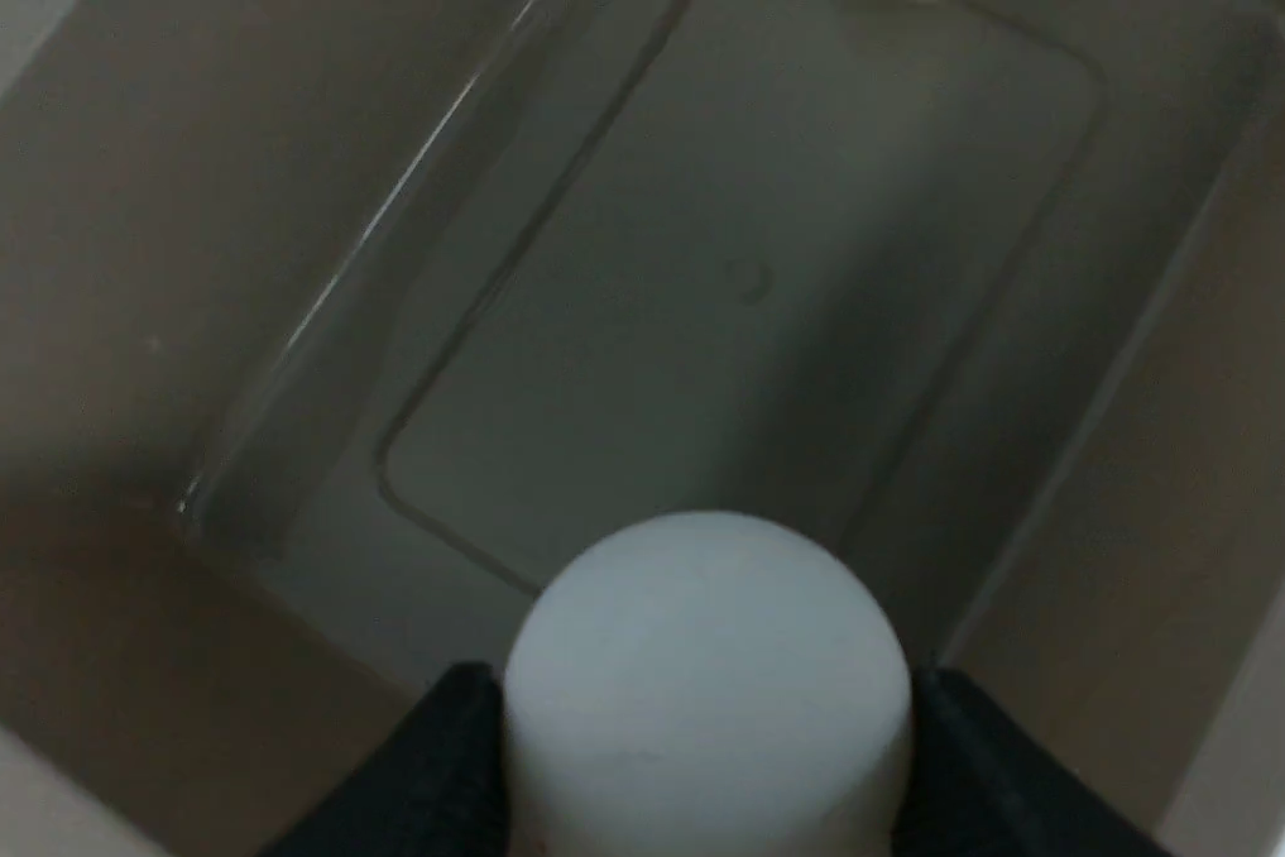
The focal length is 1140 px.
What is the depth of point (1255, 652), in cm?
15.4
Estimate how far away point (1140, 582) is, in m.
0.19
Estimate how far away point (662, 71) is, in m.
0.28
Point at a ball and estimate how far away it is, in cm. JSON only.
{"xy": [710, 678], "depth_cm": 9.7}
